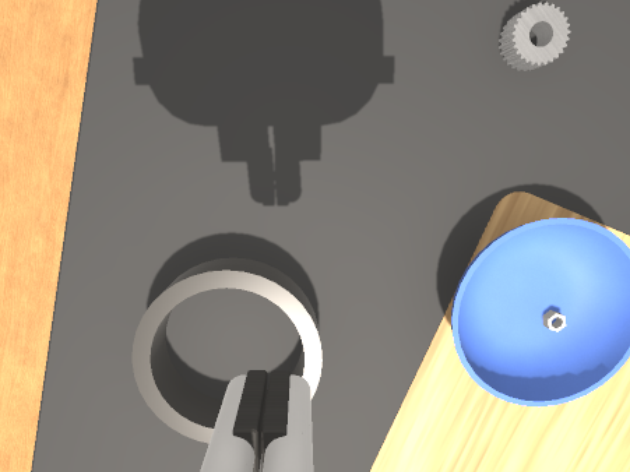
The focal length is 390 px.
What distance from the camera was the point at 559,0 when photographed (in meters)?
0.191

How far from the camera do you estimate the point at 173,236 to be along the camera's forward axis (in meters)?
0.202

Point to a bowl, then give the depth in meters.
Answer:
[541,284], 0.215 meters

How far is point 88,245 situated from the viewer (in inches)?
7.85

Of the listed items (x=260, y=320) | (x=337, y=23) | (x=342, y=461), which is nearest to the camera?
(x=337, y=23)

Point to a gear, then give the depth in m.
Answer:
(544, 31), 0.188 m

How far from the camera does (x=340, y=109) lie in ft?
0.638

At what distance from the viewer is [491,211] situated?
0.689 ft

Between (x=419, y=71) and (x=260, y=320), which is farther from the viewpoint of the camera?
(x=260, y=320)

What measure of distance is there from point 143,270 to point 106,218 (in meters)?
0.033

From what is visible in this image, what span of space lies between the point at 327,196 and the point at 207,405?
0.434ft

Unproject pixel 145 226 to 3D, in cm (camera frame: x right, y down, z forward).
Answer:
(-8.9, -0.5, 20.0)

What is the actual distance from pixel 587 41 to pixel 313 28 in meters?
0.139

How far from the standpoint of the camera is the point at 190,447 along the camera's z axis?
226 millimetres

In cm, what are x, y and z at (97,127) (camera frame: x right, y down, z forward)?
(-10.9, -5.4, 18.8)

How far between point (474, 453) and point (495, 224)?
140mm

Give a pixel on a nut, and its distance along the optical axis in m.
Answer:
[556, 323], 0.219 m

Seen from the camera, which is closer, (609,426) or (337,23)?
(337,23)

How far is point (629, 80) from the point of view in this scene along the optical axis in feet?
0.660

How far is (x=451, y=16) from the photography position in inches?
7.46
